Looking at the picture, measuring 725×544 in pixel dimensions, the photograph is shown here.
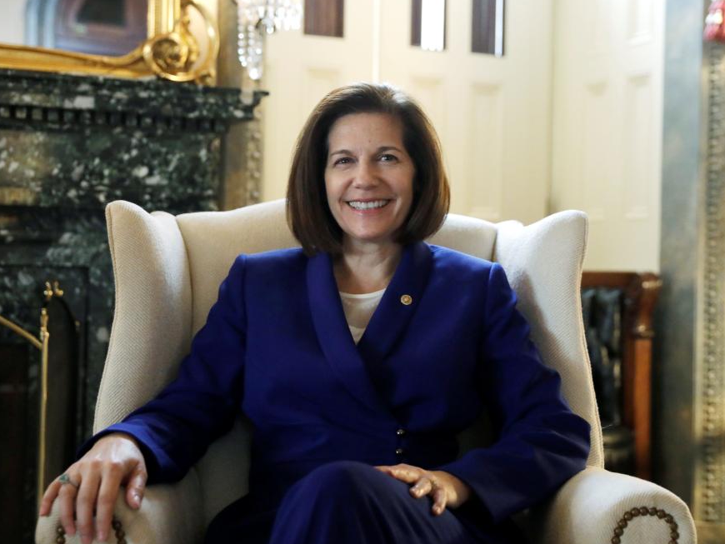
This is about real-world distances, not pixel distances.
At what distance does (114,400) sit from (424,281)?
57 centimetres

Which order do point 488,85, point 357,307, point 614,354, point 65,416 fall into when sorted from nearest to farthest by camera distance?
point 357,307, point 65,416, point 614,354, point 488,85

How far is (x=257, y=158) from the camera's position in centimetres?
300

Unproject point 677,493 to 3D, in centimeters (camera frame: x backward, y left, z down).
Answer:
(-309, -99, 70)

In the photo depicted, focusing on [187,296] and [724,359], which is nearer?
[187,296]

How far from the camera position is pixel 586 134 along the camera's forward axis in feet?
11.6

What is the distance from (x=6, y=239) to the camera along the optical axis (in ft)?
8.46

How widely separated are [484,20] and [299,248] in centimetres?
208

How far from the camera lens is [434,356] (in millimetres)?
1618

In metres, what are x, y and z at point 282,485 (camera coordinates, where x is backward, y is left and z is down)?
(-1.61, 0.13, 0.35)

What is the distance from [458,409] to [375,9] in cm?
214

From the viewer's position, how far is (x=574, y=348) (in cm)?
170

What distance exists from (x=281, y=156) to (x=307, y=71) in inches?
12.3

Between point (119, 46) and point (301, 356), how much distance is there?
1445 millimetres

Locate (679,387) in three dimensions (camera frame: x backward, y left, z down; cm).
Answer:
(-306, -99, 36)

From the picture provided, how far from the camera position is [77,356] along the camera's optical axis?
2.63 m

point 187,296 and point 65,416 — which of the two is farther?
point 65,416

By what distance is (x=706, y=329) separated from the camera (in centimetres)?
300

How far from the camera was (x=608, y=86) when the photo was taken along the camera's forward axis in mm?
3442

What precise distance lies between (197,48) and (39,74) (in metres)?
0.50

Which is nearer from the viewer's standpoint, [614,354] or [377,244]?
[377,244]

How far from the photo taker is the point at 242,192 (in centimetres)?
297

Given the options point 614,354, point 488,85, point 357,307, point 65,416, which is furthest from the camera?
point 488,85
